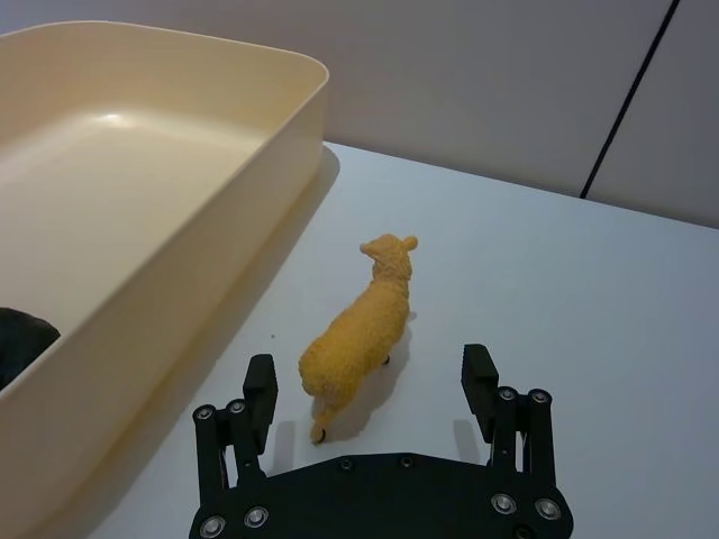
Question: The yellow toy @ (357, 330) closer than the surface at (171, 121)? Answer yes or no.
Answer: Yes.

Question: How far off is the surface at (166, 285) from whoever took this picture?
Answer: Approx. 18.0 cm.

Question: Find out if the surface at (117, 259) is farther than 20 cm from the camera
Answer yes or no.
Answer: Yes.

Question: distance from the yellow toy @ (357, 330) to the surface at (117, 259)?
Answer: Approx. 18.9 cm.

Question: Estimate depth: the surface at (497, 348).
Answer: Approx. 25.0 cm.

